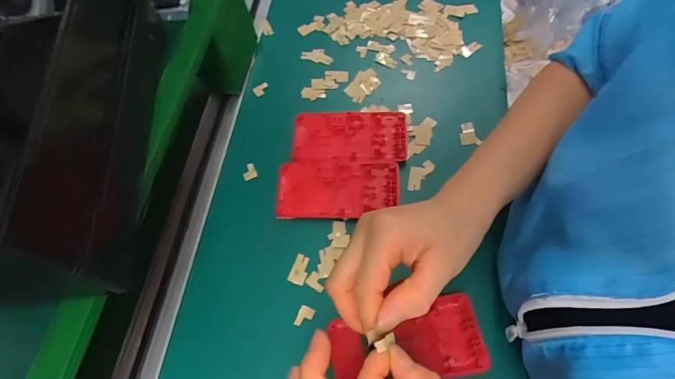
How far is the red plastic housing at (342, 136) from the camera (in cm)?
42.2
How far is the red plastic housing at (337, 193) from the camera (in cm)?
39.1
